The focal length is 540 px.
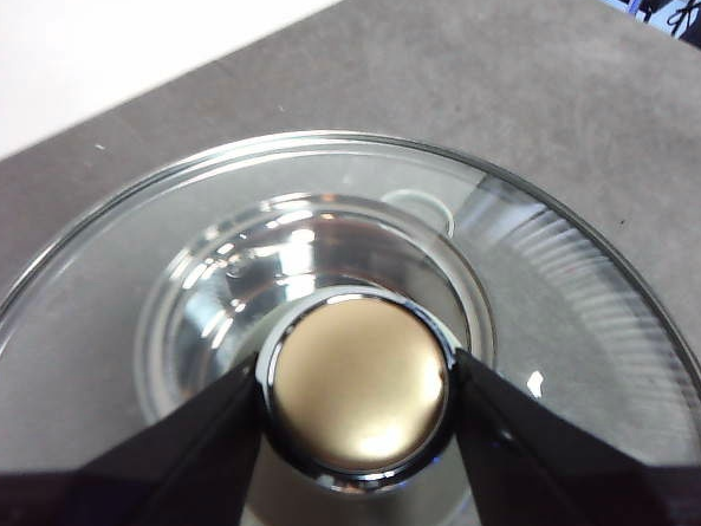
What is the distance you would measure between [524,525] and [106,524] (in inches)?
2.44

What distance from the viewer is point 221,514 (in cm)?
9.8

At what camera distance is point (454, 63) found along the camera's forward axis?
2.455ft

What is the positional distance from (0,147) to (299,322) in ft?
2.11

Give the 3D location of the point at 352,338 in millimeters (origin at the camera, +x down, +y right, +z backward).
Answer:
(16, 1, -112)

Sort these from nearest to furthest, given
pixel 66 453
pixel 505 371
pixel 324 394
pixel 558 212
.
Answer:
1. pixel 324 394
2. pixel 558 212
3. pixel 66 453
4. pixel 505 371

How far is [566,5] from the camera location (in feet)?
2.75

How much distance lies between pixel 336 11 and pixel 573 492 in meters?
0.85

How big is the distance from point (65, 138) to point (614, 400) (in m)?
0.66

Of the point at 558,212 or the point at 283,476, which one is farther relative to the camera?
the point at 558,212

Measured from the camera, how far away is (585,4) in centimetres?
83.8

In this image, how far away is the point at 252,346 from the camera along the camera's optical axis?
0.490ft

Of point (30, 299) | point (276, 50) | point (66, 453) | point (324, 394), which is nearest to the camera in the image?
point (324, 394)

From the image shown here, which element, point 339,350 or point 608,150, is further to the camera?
point 608,150

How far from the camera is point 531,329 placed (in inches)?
20.46

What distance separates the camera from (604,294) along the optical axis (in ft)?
0.64

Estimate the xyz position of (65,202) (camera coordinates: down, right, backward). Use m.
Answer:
(-0.066, -0.310, -0.591)

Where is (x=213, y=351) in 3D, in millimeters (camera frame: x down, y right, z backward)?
(31, -47, -187)

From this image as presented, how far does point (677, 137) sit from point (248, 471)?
73.4 cm

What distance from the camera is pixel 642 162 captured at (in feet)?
2.12

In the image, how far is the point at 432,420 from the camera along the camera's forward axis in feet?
0.35

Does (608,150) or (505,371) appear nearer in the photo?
(505,371)
